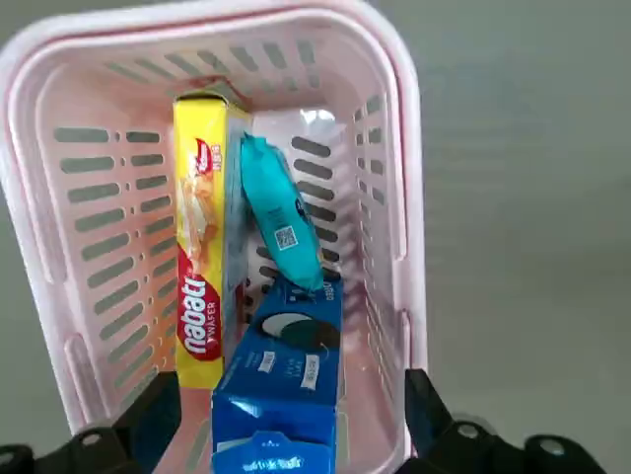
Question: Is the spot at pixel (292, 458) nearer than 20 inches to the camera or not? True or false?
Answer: true

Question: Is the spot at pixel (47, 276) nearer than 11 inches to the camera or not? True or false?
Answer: true

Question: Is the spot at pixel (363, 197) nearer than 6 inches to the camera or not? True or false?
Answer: false

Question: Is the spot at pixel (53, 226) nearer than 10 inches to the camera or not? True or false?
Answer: true

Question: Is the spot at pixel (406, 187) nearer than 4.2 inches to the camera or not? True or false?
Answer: false

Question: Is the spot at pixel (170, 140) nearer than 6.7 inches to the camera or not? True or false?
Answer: false

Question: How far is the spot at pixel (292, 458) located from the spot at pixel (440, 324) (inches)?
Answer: 8.5 inches

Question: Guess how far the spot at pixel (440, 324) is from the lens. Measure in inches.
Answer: 13.9 inches

